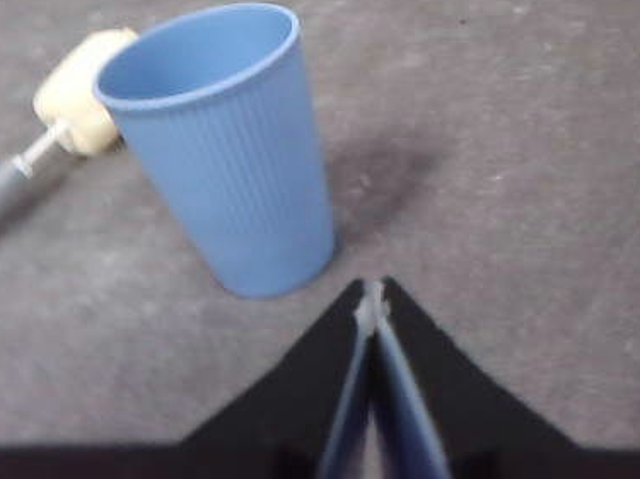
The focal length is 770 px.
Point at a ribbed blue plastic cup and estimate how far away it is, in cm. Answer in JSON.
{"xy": [207, 96], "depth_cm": 26.6}
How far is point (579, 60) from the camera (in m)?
0.434
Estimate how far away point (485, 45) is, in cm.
48.0
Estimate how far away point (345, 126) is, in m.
0.438
